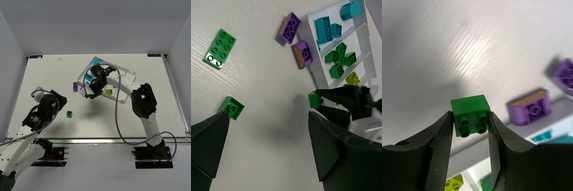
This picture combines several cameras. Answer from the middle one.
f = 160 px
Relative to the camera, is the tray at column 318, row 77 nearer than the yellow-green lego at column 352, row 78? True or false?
True.
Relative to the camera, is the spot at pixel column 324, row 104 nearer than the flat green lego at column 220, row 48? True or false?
False.
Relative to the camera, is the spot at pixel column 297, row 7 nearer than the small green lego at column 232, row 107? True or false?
False.
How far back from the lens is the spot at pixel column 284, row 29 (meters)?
Approx. 0.330 meters.
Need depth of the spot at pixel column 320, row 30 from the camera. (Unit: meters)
Approx. 0.413 meters.
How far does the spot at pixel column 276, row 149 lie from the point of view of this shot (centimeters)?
Approx. 36.7 centimeters.
